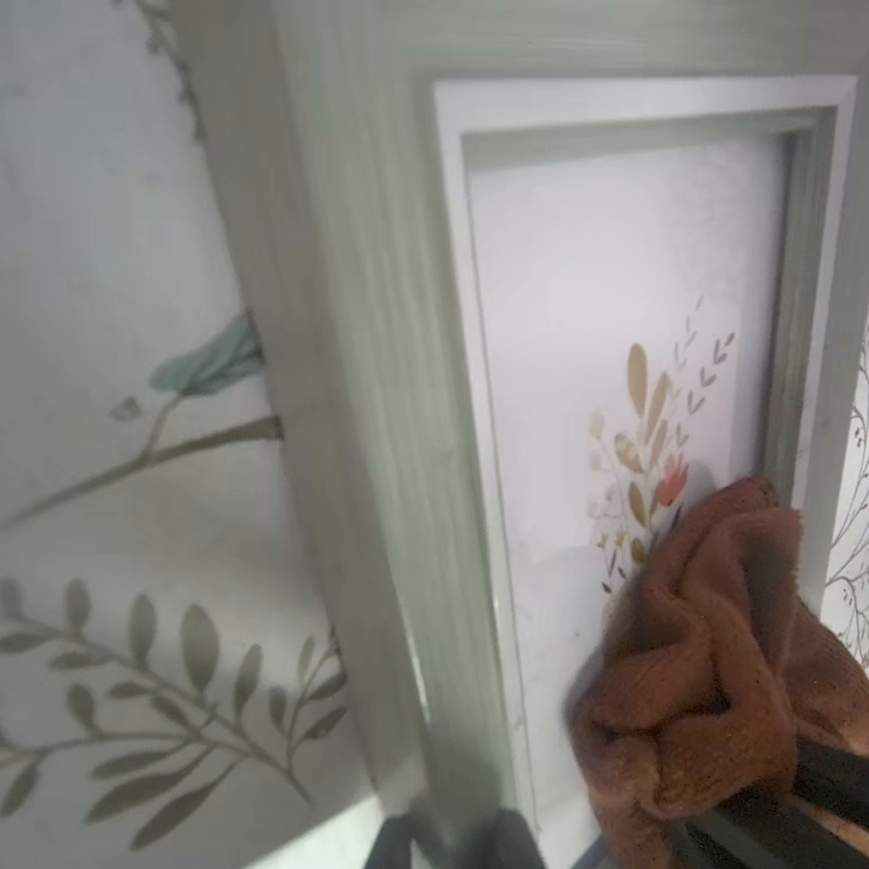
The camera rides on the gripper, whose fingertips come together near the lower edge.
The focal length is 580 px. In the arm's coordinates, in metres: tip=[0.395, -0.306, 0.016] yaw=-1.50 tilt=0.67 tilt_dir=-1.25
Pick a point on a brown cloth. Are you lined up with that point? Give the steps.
Brown cloth: pixel (726, 679)
Where the gripper would land if lowered vertically: (412, 781)
Offset right in the picture ~ 0.062 m
Offset up in the picture ~ 0.009 m
Picture right, in the arm's axes = (cos(yaw), sin(yaw)) = (cos(-1.50), sin(-1.50)) = (0.071, -0.997)
Picture up, in the arm's axes = (-sin(yaw), cos(yaw)) = (0.997, 0.071)
Move = offset right * picture right + offset up * picture up = 0.062 * (0.071, -0.997) + 0.009 * (0.997, 0.071) = (0.013, -0.061) m
New position = tip + move = (0.395, -0.306) + (0.013, -0.061) = (0.408, -0.367) m
Distance to move = sqrt(0.013**2 + (-0.061)**2) = 0.062 m
Lined up (within 0.02 m)? 0.062 >= 0.02, so no
